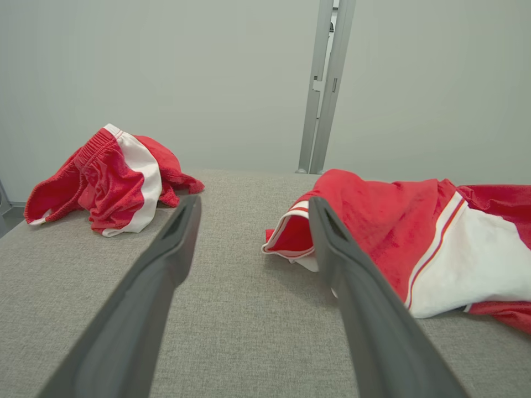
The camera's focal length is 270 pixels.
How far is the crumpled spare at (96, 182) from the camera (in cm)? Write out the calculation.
True span ≈ 10.9 cm
Edge pixels: (72, 154), (139, 230)
Span in pixels = √((139 − 72)² + (230 − 154)²) = 101 px
Distance from the camera = focal length × true span / span in pixels = 270 × 10.9 / 101 = 29.1 cm
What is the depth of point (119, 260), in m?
0.284
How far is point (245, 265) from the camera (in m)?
0.278
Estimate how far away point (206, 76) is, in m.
0.708
